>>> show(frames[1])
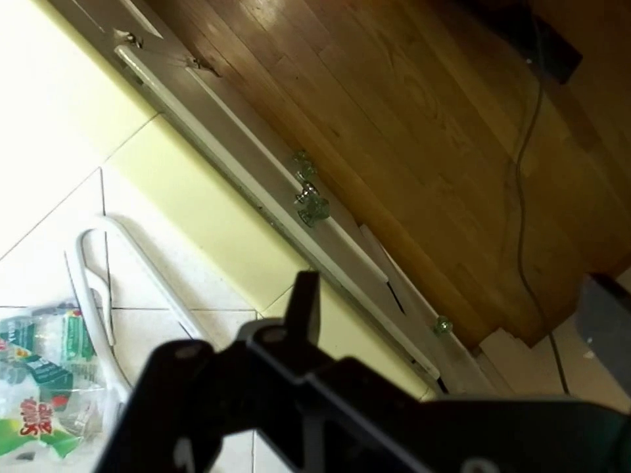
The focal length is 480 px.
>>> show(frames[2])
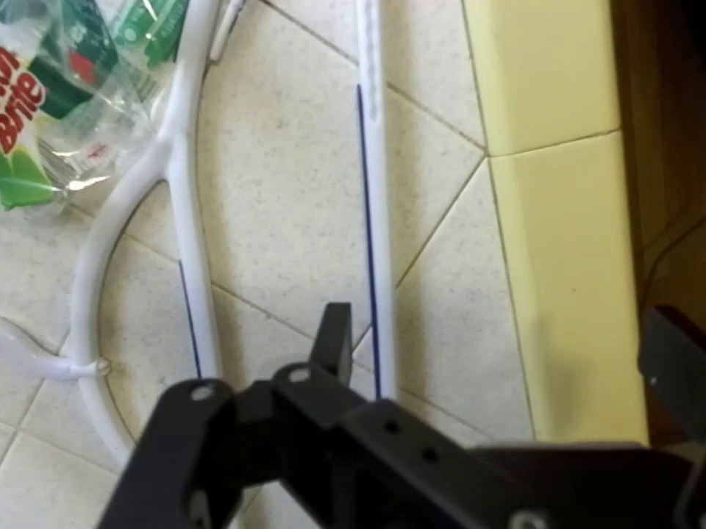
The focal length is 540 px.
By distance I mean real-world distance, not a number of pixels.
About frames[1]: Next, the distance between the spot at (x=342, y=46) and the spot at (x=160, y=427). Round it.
111cm
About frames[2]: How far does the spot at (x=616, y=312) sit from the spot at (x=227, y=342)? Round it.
17cm
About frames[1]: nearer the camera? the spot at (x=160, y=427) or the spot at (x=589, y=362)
the spot at (x=160, y=427)
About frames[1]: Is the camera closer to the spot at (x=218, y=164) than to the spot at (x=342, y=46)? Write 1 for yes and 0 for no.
1
